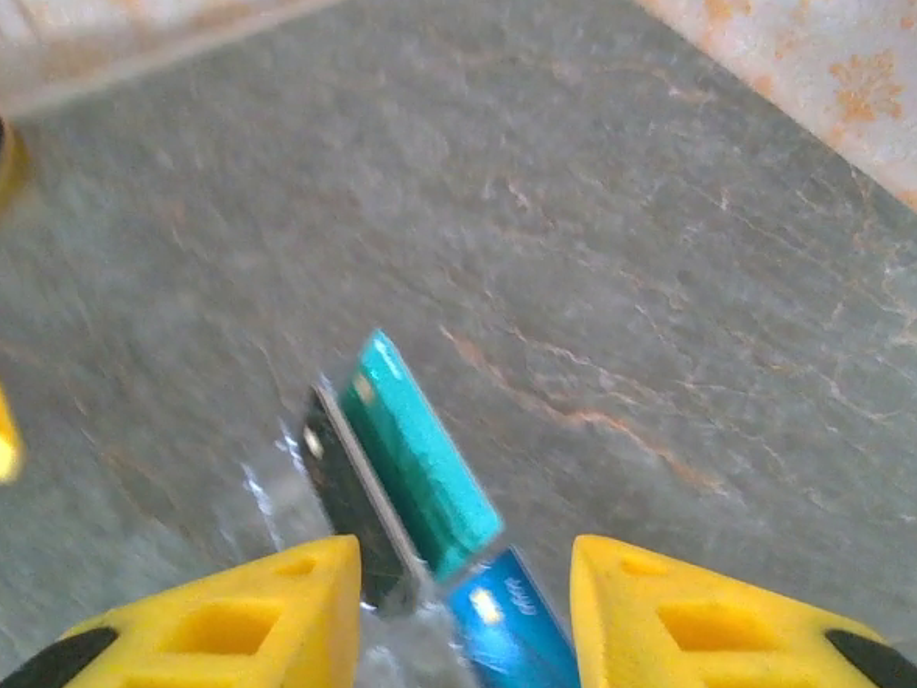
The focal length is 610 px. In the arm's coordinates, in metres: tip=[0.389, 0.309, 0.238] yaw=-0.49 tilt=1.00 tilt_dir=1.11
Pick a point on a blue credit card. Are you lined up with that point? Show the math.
Blue credit card: at (512, 640)
Where the gripper would land if it went straight down: (480, 643)
Gap right in the image ~ 0.011 m
Gap up in the image ~ 0.000 m
Image right, in the arm's axes = (cos(yaw), sin(yaw)) = (cos(-0.49), sin(-0.49)) = (0.882, -0.471)
Image up, in the arm's axes = (-sin(yaw), cos(yaw)) = (0.471, 0.882)
Move = gap right * image right + gap up * image up = 0.011 * (0.882, -0.471) + 0.000 * (0.471, 0.882) = (0.010, -0.005) m
Target = tip + move = (0.389, 0.309) + (0.010, -0.005) = (0.399, 0.304) m
Length of the move = sqrt(0.010**2 + (-0.005)**2) = 0.011 m
Lined up (within 0.02 m)? 0.011 < 0.02, so yes
